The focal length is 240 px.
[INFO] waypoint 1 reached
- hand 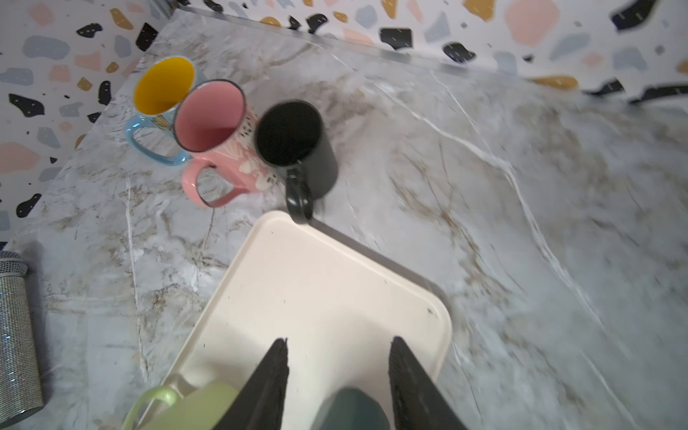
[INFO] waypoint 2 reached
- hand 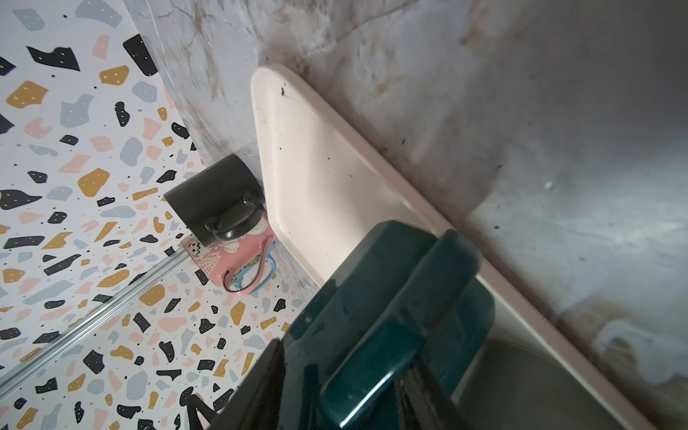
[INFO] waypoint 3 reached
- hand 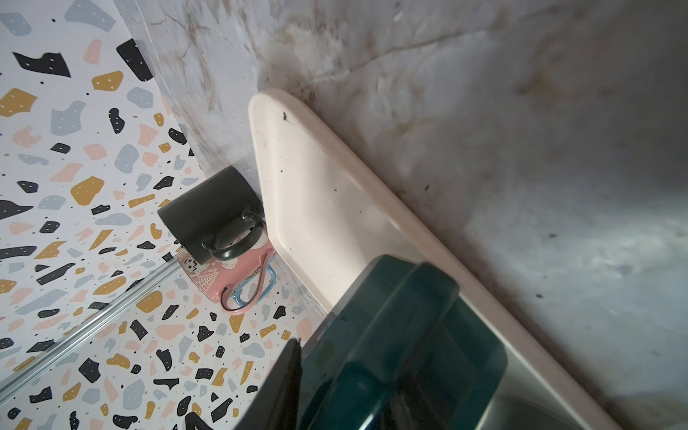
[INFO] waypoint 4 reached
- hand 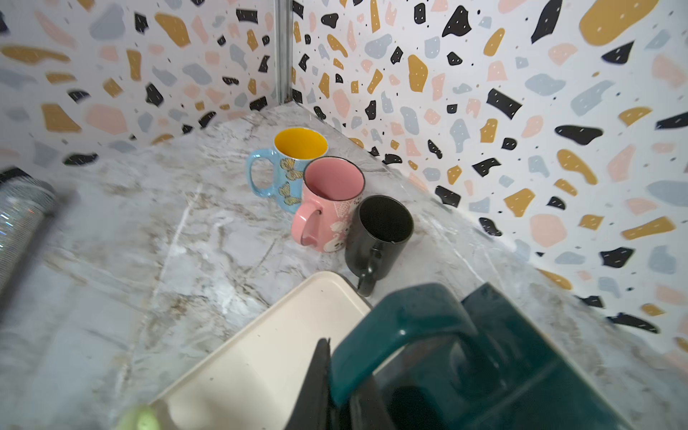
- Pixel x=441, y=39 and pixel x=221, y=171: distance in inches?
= 18.0
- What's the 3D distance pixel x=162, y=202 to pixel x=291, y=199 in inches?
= 8.5
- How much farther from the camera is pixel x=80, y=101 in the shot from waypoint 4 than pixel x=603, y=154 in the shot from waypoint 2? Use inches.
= 14.3
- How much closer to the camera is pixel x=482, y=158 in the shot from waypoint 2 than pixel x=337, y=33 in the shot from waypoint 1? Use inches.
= 13.7
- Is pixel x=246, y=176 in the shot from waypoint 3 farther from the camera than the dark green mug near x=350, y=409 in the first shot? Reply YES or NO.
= YES
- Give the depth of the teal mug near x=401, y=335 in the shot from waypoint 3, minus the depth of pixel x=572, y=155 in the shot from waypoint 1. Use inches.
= -8.8
